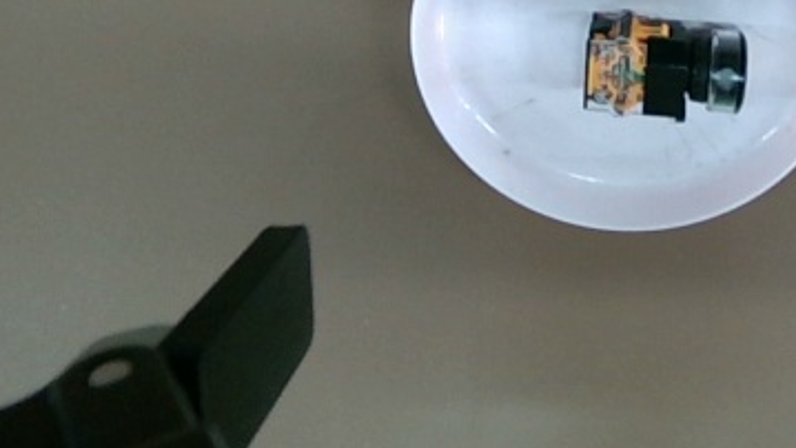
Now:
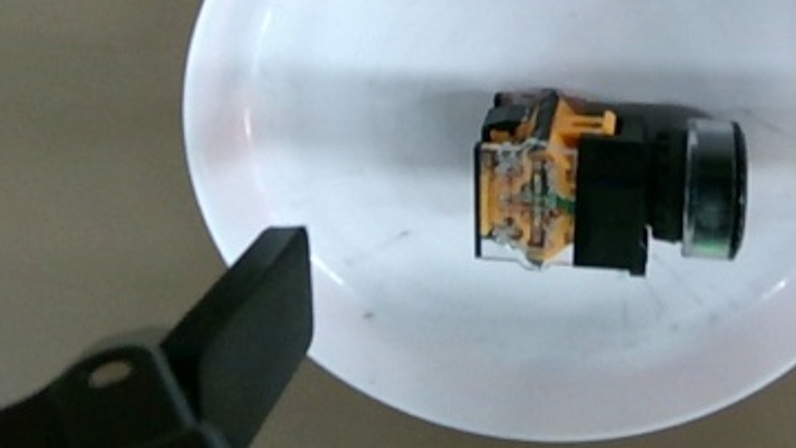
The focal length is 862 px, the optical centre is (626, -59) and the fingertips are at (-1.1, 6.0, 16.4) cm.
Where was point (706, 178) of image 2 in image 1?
[722, 65]
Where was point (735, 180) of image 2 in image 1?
[739, 68]
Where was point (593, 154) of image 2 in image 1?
[655, 48]
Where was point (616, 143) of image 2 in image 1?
[669, 42]
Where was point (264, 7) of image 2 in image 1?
out of view
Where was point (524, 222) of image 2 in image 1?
[613, 88]
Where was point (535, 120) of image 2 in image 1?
[619, 28]
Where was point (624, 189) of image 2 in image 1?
[674, 70]
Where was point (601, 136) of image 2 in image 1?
[660, 37]
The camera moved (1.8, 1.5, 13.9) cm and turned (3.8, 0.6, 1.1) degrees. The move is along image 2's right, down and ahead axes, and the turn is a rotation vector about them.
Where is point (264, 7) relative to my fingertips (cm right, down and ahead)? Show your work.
In image 1: out of view, so can't triangulate
Depth by eye ≈ 21.6 cm
Right of the camera = (x - centre x) × depth / focal length = (264 - 626) × 21.6 / 862 = -9.1 cm
Down from the camera = (y - centre y) × depth / focal length = (7 - (-59)) × 21.6 / 862 = 1.7 cm
From the fingertips = (right, down, depth) - fingertips = (-9.1, 1.7, 21.6) - (-1.1, 6.0, 16.4) = (-8.0, -4.3, 5.2) cm
Is that point where the fingertips would close? no
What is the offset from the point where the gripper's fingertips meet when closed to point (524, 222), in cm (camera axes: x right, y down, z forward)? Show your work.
In image 1: (613, 88)
Lens distortion: small
Without the rotation = (613, 88) rotated by (-3.8, -0.6, -1.1) degrees = (607, 148)
Disparity in x = 607 - 524 = 83 px
Pixels from centre = 607 - 626 = -19 px
Depth = (focal length × move right - pixels from centre × move ahead) / disparity = (862 × 1.8 - (-19) × 13.9) / 83 = (1551.6 - (-264.1)) / 83 = 1815.7 / 83 = 21.9 cm
Right of the camera = (x - centre x) × depth / focal length = (524 - 626) × 21.9 / 862 = -2.6 cm
Down from the camera = (y - centre y) × depth / focal length = (222 - (-59)) × 21.9 / 862 = 7.1 cm
From the fingertips = (right, down, depth) - fingertips = (-2.6, 7.1, 21.9) - (-1.1, 6.0, 16.4) = (-1.5, 1.1, 5.5) cm
Is that point where the fingertips would close? no
